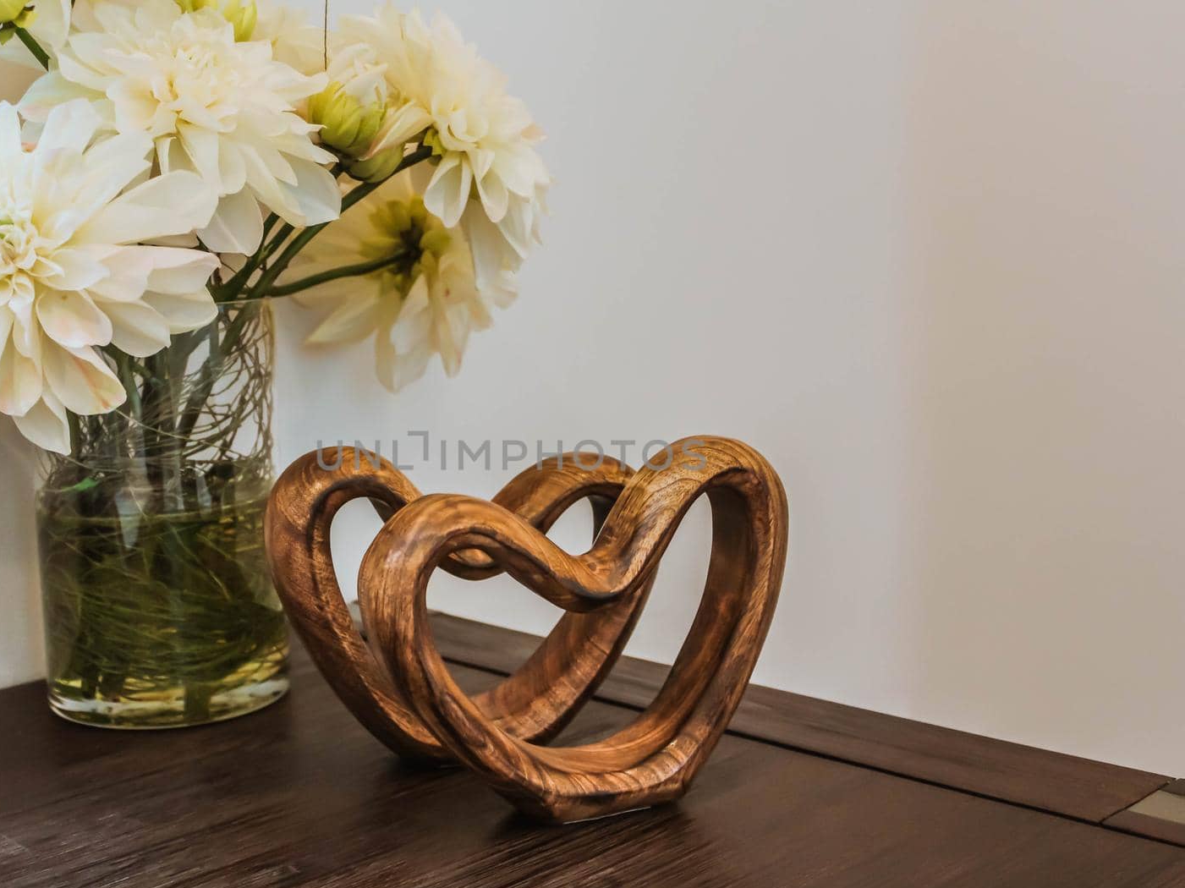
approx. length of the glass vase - 8.9 inches
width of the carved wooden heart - 9.1 inches
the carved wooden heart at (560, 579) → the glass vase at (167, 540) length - 9.7 inches
